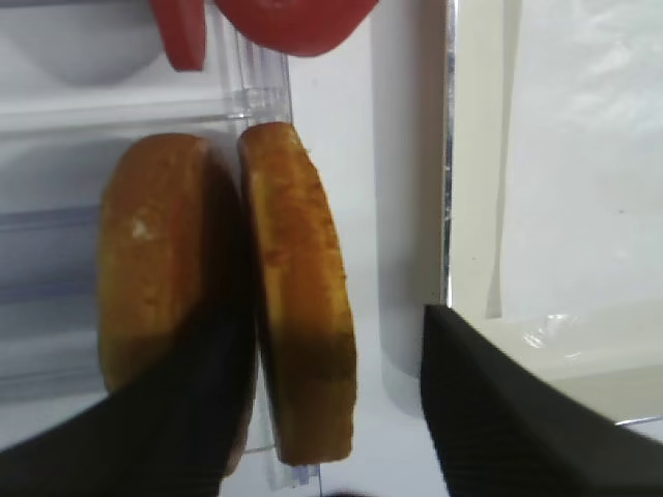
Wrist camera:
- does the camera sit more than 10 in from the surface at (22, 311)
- nope
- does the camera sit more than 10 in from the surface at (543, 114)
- nope
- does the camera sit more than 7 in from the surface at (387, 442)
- yep
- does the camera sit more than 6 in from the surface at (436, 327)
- nope
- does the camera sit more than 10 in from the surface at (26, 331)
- nope
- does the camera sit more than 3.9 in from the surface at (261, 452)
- yep
